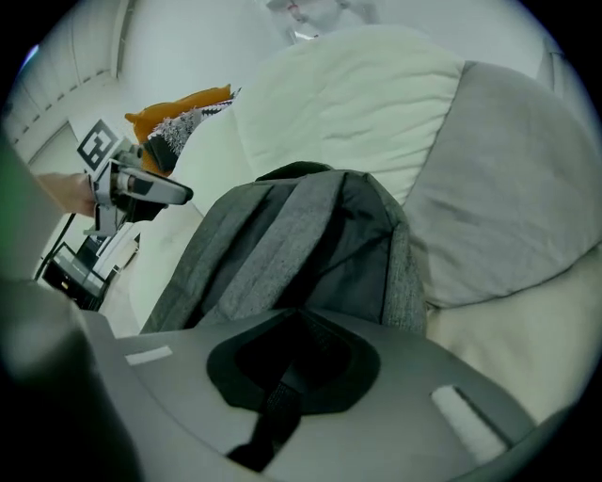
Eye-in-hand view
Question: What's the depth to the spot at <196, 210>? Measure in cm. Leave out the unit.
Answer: 30.9

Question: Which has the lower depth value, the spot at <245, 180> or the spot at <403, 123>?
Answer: spot at <403, 123>

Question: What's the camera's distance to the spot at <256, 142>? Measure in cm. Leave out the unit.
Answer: 25.1

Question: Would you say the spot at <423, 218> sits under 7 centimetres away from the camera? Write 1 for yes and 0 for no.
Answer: 0

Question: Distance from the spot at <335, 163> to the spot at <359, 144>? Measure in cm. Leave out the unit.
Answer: 4.8

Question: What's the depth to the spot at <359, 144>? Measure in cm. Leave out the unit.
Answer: 16.4

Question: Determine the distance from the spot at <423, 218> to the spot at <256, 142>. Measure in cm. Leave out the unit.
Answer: 31.4

